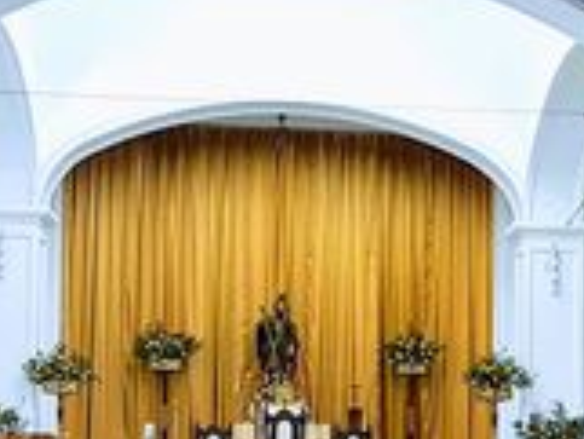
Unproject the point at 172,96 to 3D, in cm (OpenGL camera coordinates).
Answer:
(-123, 127, -2265)

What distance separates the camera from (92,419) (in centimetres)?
2496

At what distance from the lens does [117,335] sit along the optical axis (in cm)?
2538

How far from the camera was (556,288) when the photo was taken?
2300 cm

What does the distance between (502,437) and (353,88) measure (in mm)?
4190

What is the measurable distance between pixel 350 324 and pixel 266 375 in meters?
1.49

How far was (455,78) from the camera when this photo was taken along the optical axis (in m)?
22.5

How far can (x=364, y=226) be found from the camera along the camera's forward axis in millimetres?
25728

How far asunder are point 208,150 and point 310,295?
210 centimetres

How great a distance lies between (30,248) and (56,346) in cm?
134

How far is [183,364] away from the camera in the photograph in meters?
24.9

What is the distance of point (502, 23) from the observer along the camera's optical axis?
21.8 metres

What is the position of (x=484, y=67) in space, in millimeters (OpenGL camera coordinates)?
(1981, 1574, -22327)

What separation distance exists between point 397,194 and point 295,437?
4544mm

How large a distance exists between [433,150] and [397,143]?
0.44 metres

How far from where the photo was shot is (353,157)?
25805 mm

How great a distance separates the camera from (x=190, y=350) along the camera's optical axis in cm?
2493

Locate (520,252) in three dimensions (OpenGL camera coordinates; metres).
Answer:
(2.44, -0.35, -23.07)
